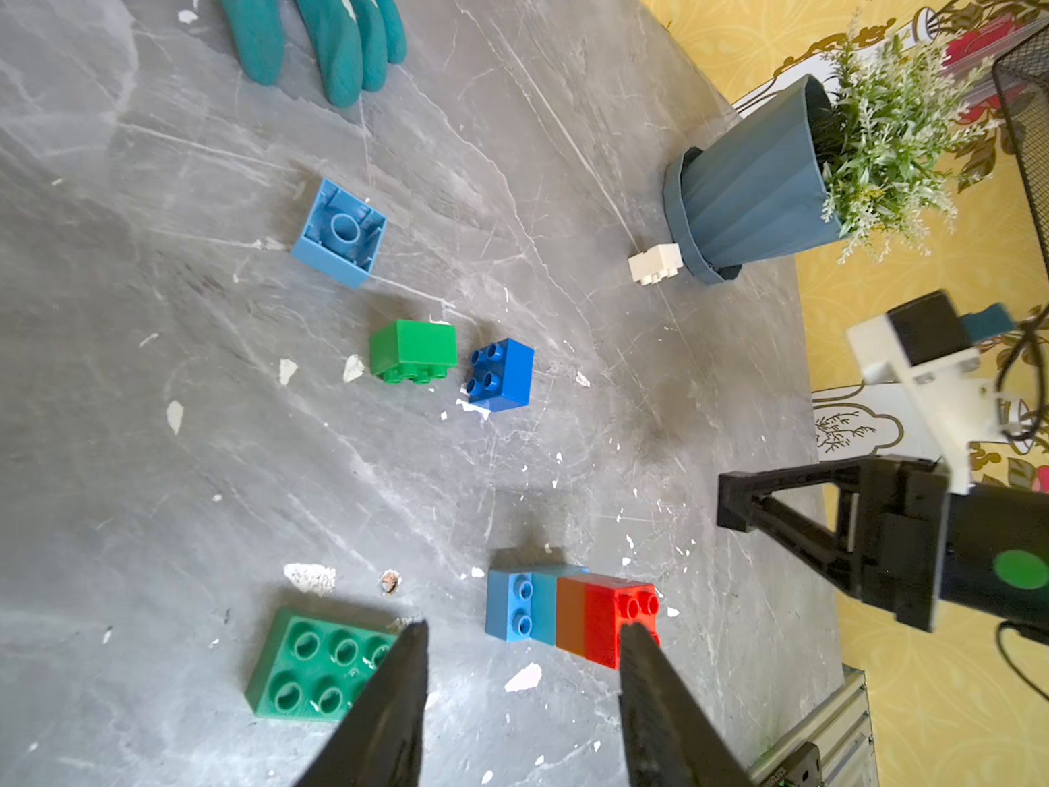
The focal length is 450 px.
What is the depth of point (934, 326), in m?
0.203
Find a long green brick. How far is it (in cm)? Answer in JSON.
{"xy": [316, 661], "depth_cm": 17.4}
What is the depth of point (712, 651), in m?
0.389
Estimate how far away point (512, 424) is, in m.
0.280
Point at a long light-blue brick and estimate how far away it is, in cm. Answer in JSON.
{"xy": [522, 605], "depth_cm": 24.1}
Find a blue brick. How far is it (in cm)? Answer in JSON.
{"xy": [499, 375], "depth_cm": 24.3}
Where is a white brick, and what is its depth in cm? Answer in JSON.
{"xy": [654, 265], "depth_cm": 37.4}
